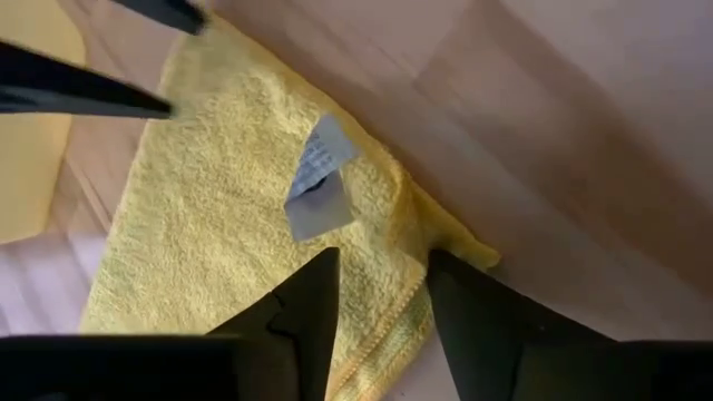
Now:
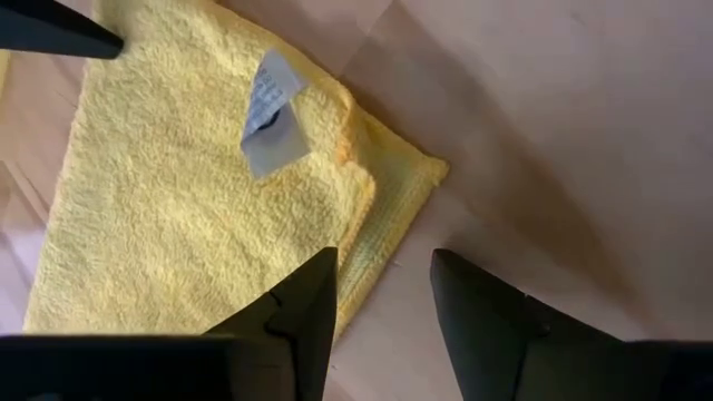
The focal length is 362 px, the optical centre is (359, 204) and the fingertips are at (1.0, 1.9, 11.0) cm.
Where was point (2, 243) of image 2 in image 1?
[67, 248]
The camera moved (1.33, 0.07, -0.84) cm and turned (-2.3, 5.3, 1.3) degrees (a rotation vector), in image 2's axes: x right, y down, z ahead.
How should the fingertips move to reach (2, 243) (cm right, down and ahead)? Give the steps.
Same point in image 1: (67, 248)
Lens distortion: small
Corrected for the turn = (67, 248) rotated by (2.3, -5.3, -1.3) degrees = (10, 244)
Shift in x = 10 - 2 = 8 px, too small to triangulate
Depth by eye ≈ 22.7 cm
Right of the camera ≈ -22.7 cm
Down from the camera ≈ 2.5 cm
Offset = (right, down, depth) - fingertips = (-22.7, 2.5, 22.7) - (1.0, 1.9, 11.0) = (-23.7, 0.6, 11.7) cm
Is that point where the fingertips would close? no
